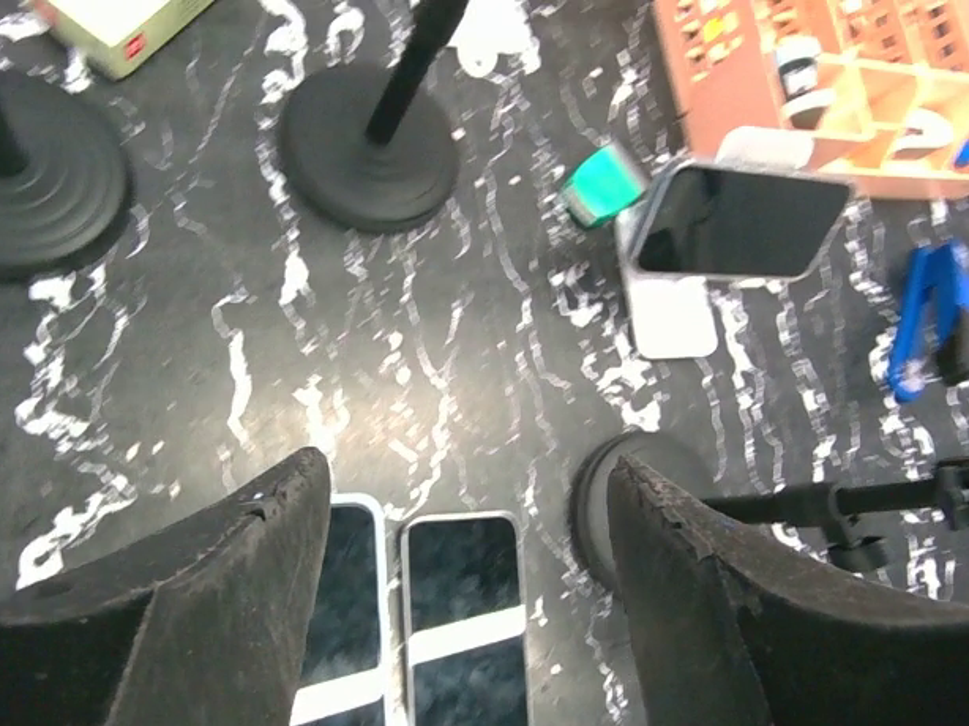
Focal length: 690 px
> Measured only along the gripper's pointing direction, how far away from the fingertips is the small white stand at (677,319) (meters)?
About 0.265m.
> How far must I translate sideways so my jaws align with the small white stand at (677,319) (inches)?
5.7in to the right, roughly.
